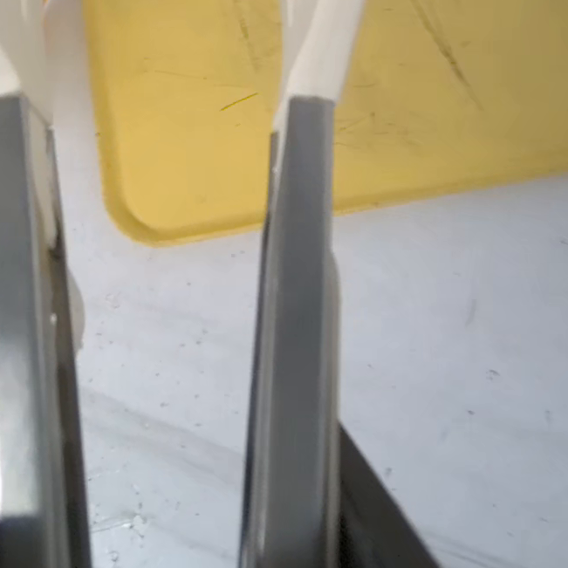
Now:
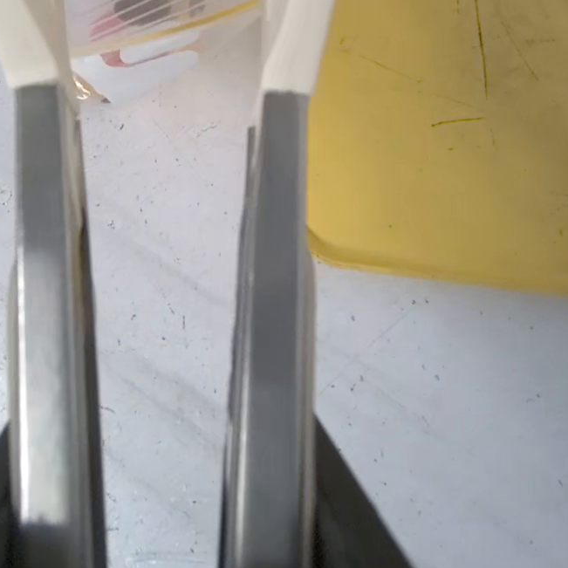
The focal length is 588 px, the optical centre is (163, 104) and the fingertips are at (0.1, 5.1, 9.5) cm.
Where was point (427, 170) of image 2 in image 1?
[222, 146]
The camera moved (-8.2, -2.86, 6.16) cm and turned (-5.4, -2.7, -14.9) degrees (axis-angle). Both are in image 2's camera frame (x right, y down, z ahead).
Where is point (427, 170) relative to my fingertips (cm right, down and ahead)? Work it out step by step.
In image 1: (222, 146)
Lens distortion: small
With the camera's turn undone = (222, 146) rotated by (5.4, 2.7, 14.9) degrees = (244, 109)
Shift in x = 244 - 427 = -183 px
Pixels from centre = 244 - 163 = 81 px
Depth = (focal length · move right - pixels from centre · move ahead) / shift = (588 · (-8.2) - 81 · 6.16) / (-183) = (-4821.6 - 498.96) / (-183) = -5320.56 / (-183) = 29.1 cm
Right of the camera ≈ 13.1 cm
Down from the camera ≈ 3.0 cm
From the fingertips = (right, down, depth) - fingertips = (13.1, 3.0, 29.1) - (0.1, 5.1, 9.5) = (13.0, -2.1, 19.6) cm
Between the fingers? no
